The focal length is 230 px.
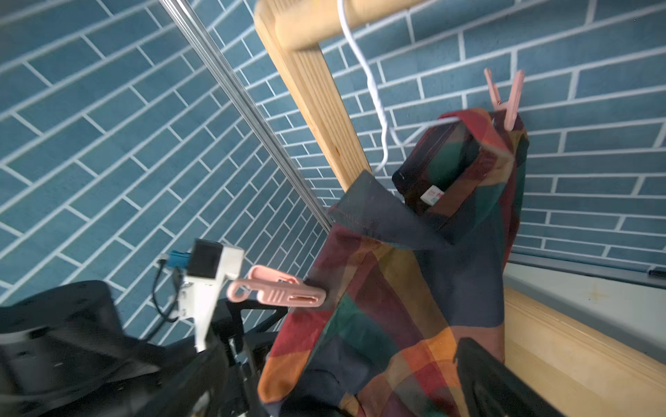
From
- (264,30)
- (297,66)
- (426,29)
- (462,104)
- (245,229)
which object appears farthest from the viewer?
(245,229)

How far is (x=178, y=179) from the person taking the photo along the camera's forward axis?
0.504 meters

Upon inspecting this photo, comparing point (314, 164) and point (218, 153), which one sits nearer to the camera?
point (218, 153)

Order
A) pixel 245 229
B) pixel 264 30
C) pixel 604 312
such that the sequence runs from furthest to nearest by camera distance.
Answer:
pixel 245 229 > pixel 604 312 > pixel 264 30

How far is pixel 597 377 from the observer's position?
376 mm

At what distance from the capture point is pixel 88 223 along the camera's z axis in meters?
0.405

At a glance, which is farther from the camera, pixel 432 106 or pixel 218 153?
pixel 218 153

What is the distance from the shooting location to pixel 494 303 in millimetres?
250

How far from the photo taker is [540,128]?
357mm

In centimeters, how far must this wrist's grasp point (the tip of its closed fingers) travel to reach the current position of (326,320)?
9.4

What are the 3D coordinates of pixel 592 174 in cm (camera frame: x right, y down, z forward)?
(39.8, -5.9, 36.1)

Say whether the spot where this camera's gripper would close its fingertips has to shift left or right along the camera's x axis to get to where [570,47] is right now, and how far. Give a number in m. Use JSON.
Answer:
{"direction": "right", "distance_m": 0.282}

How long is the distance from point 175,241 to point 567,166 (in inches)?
29.28

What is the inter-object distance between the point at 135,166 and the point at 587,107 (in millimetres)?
732

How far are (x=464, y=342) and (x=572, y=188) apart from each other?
1.536 feet

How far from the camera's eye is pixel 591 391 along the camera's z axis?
0.369 metres

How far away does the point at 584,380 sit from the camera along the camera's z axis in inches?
14.98

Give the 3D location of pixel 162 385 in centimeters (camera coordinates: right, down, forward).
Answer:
(-13.4, 12.2, 18.0)

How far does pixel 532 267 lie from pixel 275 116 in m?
0.702

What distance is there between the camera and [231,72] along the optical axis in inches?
21.61

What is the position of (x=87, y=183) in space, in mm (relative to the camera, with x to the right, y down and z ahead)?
(-427, -52, 401)

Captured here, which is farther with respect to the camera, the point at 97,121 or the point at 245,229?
the point at 245,229

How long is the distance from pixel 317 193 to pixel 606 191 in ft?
2.075

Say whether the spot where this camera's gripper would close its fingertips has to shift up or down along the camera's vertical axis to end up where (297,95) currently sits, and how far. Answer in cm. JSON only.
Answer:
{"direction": "up", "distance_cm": 14.8}

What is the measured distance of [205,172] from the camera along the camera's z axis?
21.52 inches

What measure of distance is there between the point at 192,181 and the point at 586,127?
2.305 feet

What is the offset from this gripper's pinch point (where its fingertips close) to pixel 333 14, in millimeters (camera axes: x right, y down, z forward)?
(-2, -167, 51)
